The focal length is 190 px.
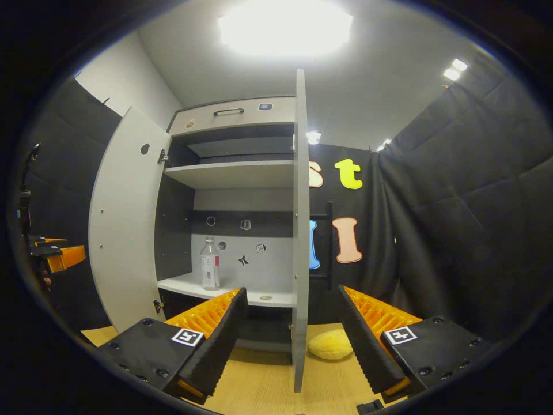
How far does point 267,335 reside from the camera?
0.562 metres

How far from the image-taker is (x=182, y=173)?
56.6 centimetres

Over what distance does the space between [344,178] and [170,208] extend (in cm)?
99.8

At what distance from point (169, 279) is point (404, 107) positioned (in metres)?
2.369

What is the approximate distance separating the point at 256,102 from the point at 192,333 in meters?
0.700

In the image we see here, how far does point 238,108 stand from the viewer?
22.04 inches

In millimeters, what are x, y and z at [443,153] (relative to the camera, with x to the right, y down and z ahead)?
(771, -299, 558)

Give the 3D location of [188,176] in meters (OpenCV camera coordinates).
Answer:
(-0.321, -0.127, 0.608)

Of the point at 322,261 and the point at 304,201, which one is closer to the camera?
the point at 304,201

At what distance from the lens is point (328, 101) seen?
149.8cm

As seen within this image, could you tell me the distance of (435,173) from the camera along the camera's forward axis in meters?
0.624

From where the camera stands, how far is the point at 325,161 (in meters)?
1.154

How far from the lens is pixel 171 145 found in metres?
0.565

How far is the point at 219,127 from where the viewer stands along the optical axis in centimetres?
55.0

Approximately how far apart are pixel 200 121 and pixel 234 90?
1.610 m

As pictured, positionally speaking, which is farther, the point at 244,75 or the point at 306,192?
the point at 244,75

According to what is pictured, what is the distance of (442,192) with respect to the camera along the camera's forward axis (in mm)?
585

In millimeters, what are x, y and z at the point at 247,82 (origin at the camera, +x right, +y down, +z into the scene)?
(-339, -1516, 1520)

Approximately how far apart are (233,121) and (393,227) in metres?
1.051

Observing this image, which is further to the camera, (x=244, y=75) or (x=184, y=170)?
(x=244, y=75)

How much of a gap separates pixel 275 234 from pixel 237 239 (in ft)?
0.520

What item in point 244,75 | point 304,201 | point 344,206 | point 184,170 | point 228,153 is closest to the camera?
point 304,201

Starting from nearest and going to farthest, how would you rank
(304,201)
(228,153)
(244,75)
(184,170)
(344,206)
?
(304,201) < (184,170) < (228,153) < (344,206) < (244,75)
